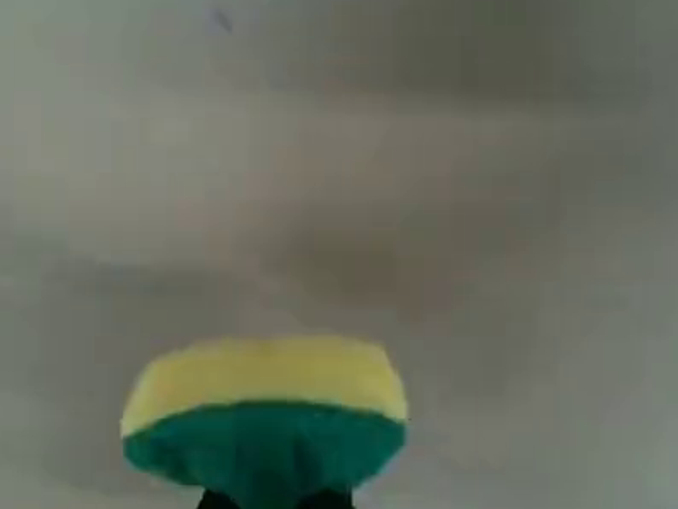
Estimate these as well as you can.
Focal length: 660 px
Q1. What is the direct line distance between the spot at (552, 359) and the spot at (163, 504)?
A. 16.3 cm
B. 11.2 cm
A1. A

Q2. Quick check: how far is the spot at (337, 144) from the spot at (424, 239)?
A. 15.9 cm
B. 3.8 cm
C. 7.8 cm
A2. B

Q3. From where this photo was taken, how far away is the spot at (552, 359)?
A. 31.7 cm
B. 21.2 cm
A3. B

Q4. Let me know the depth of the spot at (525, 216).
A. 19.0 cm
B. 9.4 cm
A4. A

